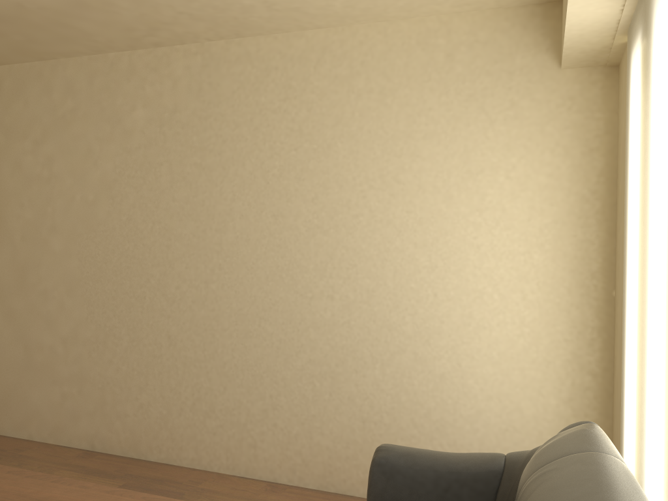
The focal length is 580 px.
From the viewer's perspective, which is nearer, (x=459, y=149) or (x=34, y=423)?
(x=459, y=149)

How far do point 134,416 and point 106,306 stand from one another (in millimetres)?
829

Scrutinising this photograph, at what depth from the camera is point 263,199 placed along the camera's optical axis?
3.92m

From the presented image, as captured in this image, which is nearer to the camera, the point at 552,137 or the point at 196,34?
the point at 552,137

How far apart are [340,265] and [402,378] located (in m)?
0.80

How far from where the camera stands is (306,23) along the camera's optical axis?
3772 mm

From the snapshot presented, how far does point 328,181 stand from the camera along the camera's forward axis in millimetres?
3770

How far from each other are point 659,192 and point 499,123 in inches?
62.7

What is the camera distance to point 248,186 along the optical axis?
3.96 metres

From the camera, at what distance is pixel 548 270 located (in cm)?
329

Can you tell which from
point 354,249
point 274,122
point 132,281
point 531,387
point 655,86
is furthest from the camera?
point 132,281

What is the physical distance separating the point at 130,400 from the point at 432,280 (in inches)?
93.0

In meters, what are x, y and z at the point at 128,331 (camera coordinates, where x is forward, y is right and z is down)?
(4.24, -1.50, 0.59)

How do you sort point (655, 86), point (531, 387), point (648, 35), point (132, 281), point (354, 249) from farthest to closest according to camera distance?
point (132, 281)
point (354, 249)
point (531, 387)
point (648, 35)
point (655, 86)

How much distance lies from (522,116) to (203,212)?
2193mm

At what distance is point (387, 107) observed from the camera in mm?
3658

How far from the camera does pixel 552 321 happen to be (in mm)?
3270

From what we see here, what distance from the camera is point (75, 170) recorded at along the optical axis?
176 inches

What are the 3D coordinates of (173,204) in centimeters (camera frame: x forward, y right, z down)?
(416, -115, -33)

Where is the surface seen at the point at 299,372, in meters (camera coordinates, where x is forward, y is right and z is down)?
(3.77, -0.22, 0.79)

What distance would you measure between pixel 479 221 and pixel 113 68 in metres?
2.98

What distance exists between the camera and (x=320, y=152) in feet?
12.5

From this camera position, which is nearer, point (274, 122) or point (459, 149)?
point (459, 149)
